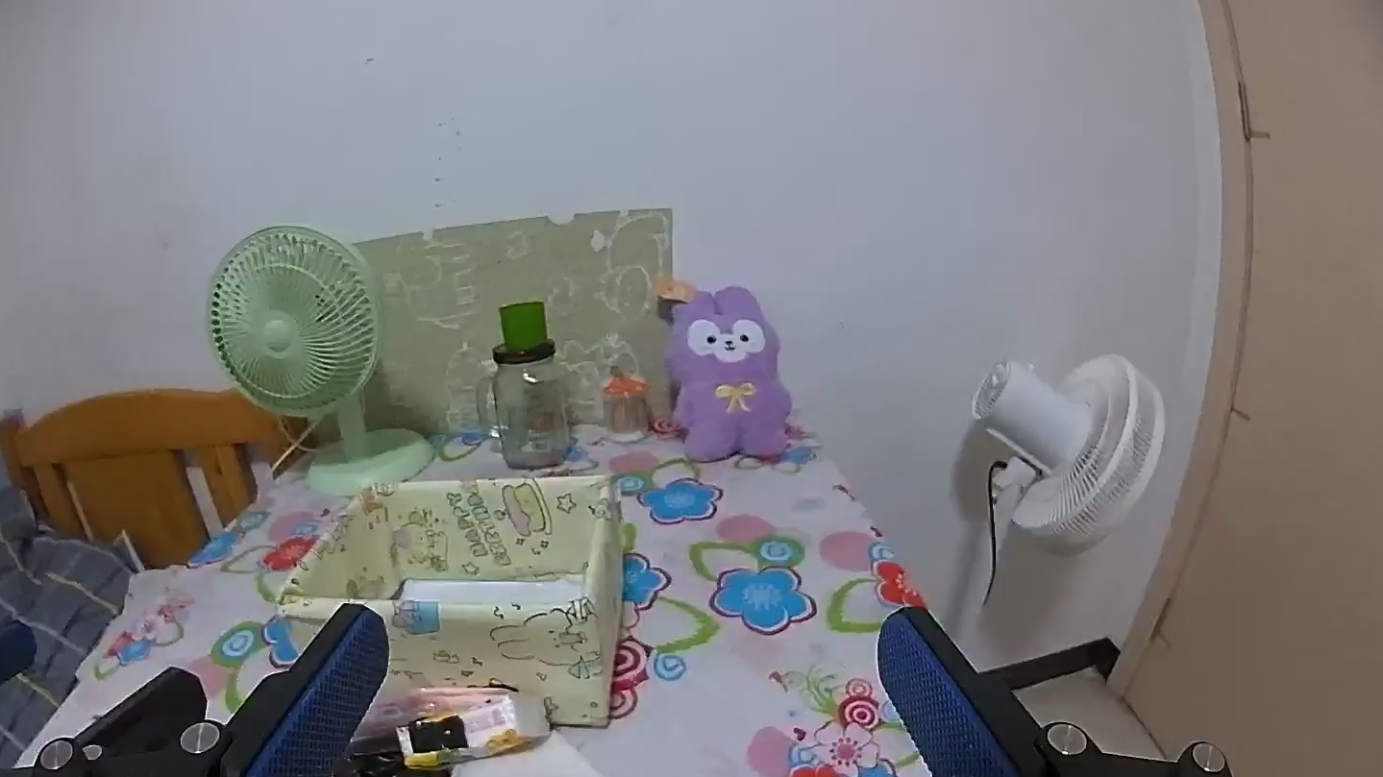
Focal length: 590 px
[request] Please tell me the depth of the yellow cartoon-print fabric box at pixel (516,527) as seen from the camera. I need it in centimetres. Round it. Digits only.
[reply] 44
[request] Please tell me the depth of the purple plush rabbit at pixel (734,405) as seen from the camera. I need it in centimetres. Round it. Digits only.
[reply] 65
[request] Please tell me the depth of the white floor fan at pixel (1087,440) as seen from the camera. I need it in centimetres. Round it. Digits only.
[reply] 59
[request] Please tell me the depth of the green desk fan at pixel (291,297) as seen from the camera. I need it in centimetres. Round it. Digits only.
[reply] 52
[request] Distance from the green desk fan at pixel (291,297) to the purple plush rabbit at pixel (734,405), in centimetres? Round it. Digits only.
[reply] 49
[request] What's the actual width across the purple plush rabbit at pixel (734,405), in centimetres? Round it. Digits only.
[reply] 12
